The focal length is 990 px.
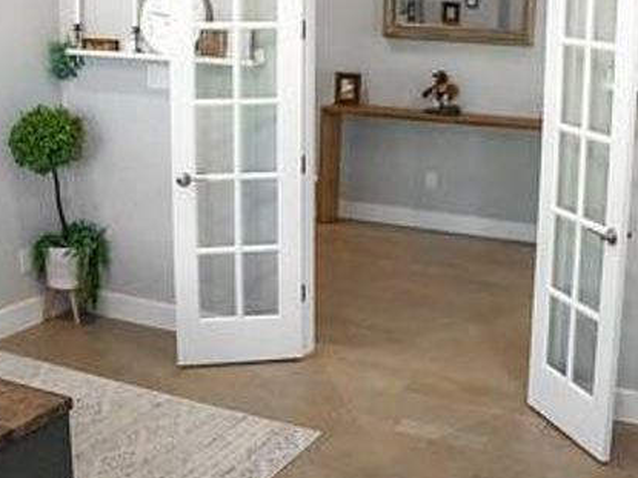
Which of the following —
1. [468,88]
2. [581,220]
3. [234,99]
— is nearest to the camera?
[581,220]

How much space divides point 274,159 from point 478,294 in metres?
1.80

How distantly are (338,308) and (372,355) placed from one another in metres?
0.73

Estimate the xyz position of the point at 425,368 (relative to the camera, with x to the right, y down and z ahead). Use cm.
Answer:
(50, 61, 468)

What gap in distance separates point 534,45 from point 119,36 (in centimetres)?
296

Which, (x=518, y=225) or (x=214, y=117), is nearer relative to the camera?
(x=214, y=117)

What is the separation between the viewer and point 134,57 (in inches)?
188

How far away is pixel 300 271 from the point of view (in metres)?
4.66

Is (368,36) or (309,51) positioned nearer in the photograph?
(309,51)

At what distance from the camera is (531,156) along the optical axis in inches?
268

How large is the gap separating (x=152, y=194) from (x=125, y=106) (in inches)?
18.0

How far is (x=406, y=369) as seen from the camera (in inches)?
183

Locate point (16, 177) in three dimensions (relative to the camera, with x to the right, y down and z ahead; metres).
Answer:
(-1.48, -0.31, 4.96)

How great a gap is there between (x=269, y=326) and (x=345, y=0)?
3.31m

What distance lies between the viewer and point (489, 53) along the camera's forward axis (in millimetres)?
6750

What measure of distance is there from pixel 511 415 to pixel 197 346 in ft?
4.86

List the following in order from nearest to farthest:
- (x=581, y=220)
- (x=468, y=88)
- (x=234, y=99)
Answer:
(x=581, y=220), (x=234, y=99), (x=468, y=88)

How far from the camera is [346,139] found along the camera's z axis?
7423 millimetres

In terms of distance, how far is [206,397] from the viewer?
434cm

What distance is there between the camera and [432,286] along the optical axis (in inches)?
233

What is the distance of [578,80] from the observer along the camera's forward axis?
3.82 meters

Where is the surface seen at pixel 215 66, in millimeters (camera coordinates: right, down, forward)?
(-467, -787, 4503)

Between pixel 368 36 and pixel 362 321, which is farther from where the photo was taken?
pixel 368 36
